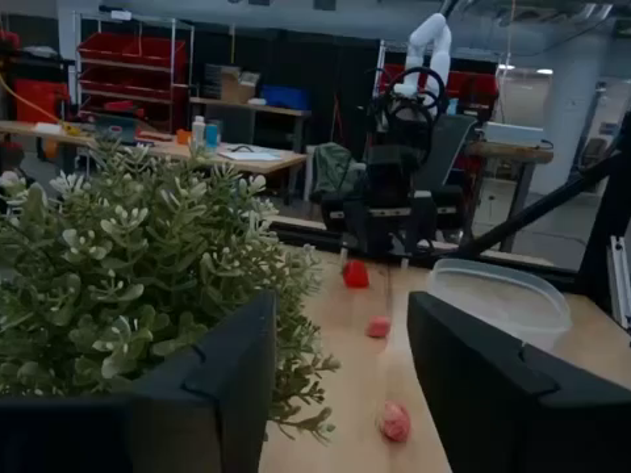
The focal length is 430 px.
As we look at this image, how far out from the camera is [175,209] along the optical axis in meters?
0.179

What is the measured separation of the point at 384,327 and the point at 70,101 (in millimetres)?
3401

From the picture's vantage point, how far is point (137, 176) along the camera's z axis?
0.681ft

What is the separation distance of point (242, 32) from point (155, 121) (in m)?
1.415

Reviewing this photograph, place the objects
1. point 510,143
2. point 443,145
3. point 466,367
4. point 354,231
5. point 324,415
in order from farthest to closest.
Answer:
1. point 510,143
2. point 443,145
3. point 354,231
4. point 324,415
5. point 466,367

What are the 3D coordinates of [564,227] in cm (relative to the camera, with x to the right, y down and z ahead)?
(233.8, -8.0, 403.6)

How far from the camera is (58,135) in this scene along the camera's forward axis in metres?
2.493

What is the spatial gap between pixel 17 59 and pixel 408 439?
3.716 metres

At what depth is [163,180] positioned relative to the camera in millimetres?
208

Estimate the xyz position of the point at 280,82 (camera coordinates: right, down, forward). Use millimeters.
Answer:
(-382, -1686, 4644)

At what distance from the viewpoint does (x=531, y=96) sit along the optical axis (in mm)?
4574

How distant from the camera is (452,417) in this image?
0.270 feet

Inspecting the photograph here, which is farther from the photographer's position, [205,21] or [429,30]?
[205,21]

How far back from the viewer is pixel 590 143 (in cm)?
469.3

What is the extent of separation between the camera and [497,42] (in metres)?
4.567

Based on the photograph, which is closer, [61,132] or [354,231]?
[354,231]

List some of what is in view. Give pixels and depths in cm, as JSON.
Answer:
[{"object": "potted plant", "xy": [118, 277], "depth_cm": 17.7}]

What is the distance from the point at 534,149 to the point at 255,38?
11.017ft
